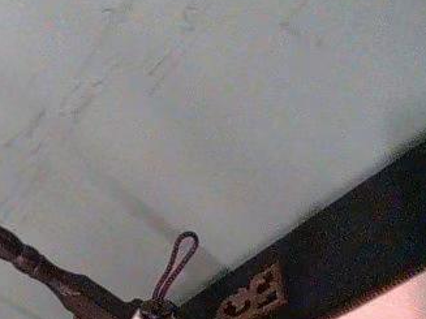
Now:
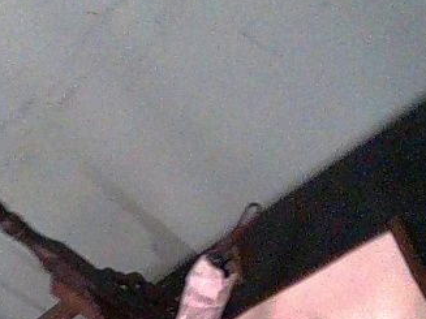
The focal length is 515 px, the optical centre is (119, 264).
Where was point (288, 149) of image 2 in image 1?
[334, 152]
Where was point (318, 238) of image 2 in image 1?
[375, 255]
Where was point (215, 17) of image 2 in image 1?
[250, 7]
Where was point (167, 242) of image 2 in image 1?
[198, 260]
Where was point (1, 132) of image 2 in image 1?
[11, 146]
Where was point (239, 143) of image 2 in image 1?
[277, 149]
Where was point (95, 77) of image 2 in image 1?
[114, 82]
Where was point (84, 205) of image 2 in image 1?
[104, 222]
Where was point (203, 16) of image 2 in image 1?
[236, 6]
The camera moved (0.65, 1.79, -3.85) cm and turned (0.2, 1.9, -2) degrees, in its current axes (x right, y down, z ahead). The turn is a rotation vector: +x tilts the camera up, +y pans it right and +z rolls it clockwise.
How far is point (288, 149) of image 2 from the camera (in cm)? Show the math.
In image 1: (334, 152)
Lens distortion: small
Corrected for the turn = (334, 152) rotated by (-0.2, -1.9, 2) degrees = (318, 163)
Disparity in x = 318 − 288 = 30 px
Pixels from centre = 318 − 119 = 199 px
Depth = (focal length × move right − pixels from centre × move ahead) ÷ disparity = (515 × 0.65 − 199 × (-3.85)) ÷ 30 = (334.75 − (-766.15)) ÷ 30 = 1100.9 ÷ 30 = 36.7 cm
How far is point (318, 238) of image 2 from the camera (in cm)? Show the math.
In image 1: (375, 255)
Lens distortion: small
Corrected for the turn = (375, 255) rotated by (-0.2, -1.9, 2) degrees = (354, 265)
Disparity in x = 354 − 318 = 36 px
Pixels from centre = 354 − 119 = 235 px
Depth = (focal length × move right − pixels from centre × move ahead) ÷ disparity = (515 × 0.65 − 235 × (-3.85)) ÷ 36 = (334.75 − (-904.75)) ÷ 36 = 1239.5 ÷ 36 = 34.4 cm
